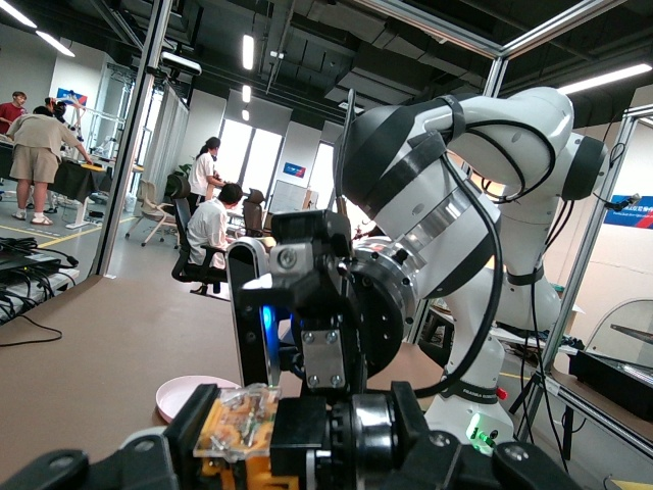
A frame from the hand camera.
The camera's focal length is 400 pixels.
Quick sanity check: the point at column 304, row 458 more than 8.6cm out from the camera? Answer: Yes
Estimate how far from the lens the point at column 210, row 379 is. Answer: 81cm
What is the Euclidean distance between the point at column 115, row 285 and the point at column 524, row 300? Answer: 115cm
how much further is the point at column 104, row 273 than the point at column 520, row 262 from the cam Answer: 65cm
